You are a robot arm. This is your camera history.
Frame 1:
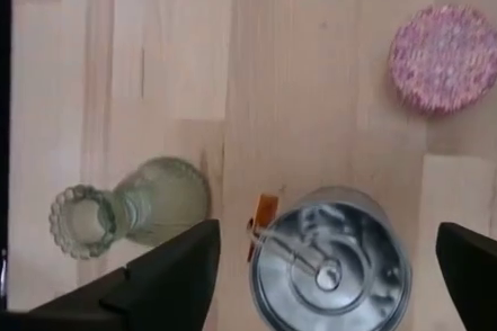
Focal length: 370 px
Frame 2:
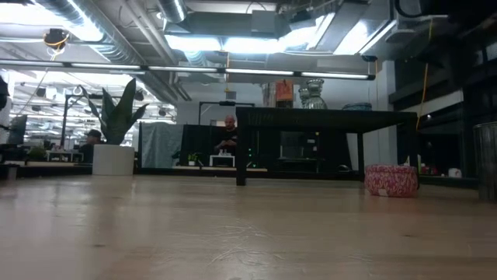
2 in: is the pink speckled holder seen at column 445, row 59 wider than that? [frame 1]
Yes.
